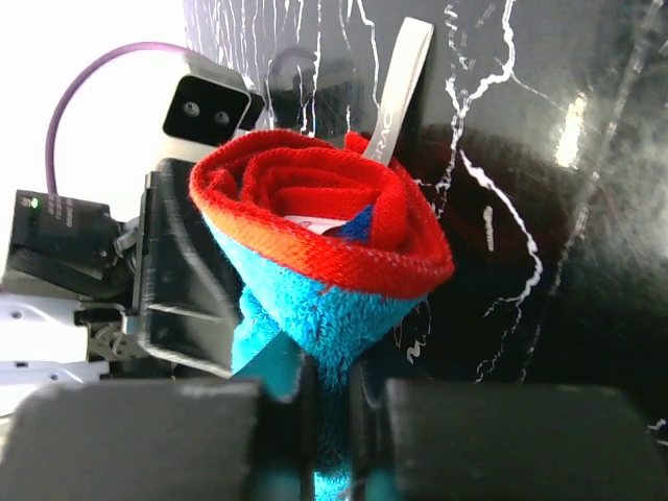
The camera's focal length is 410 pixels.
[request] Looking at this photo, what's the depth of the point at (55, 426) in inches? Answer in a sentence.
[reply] Measured from the camera, the point at (55, 426) is 1.2 in away.
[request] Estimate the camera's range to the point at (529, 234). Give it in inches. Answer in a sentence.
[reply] The distance between the lens and the point at (529, 234) is 3.7 in.
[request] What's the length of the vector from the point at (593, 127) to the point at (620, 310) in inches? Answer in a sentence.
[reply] The distance of the point at (593, 127) from the point at (620, 310) is about 1.4 in.
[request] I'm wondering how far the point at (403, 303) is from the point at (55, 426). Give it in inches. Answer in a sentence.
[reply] The direct distance between the point at (55, 426) and the point at (403, 303) works out to 2.7 in.
